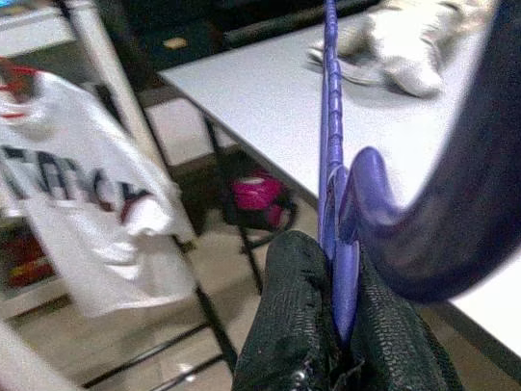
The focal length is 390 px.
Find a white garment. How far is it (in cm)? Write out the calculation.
Position in the image: (103, 211)
Endpoints: (21, 105), (169, 302)
Apparent size = sqrt((169 - 21)^2 + (302 - 105)^2) = 246 px
Actual size ≈ 48.8 cm
Depth = focal length * actual size / apparent size = 390 * 48.8 / 246 = 77.4 cm
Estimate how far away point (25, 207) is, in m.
0.806
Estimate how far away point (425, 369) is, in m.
0.060
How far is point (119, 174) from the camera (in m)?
0.677
